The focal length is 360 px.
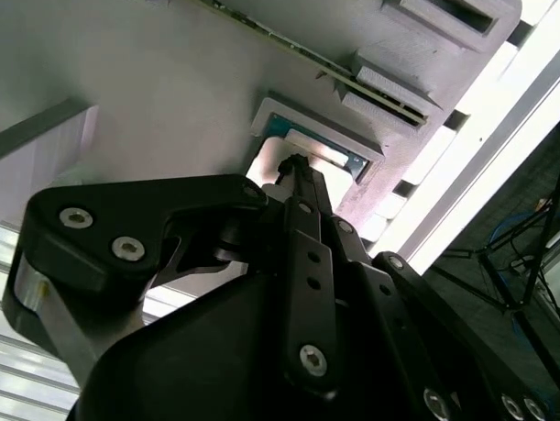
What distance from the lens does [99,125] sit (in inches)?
6.64

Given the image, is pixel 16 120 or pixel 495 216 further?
pixel 495 216

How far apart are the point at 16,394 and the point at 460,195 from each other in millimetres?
385

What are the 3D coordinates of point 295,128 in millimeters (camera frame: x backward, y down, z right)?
(-151, -34, 6)

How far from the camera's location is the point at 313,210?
0.422 feet

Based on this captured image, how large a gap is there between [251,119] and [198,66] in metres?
0.032

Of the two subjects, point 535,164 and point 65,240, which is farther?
point 535,164

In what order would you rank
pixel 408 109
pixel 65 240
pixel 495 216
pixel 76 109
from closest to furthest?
pixel 65 240 < pixel 408 109 < pixel 76 109 < pixel 495 216

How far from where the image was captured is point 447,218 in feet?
0.629

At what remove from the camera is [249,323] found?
76 millimetres

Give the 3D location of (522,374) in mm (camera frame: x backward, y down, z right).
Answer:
(-1550, 698, 1033)

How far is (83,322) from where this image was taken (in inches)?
2.67

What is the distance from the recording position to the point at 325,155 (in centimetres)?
15.6

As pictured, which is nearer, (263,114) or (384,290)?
(384,290)

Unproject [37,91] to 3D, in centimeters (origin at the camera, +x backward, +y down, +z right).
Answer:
(-16.2, -5.4, -11.1)

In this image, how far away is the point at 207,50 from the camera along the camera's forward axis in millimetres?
149

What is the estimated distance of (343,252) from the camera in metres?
0.114

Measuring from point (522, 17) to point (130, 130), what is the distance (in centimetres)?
17.2

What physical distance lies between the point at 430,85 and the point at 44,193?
14.3 centimetres

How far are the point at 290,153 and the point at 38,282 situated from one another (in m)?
0.105

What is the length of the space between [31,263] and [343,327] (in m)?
0.070

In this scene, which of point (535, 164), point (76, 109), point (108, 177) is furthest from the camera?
point (535, 164)

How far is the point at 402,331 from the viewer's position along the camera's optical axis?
3.30 inches
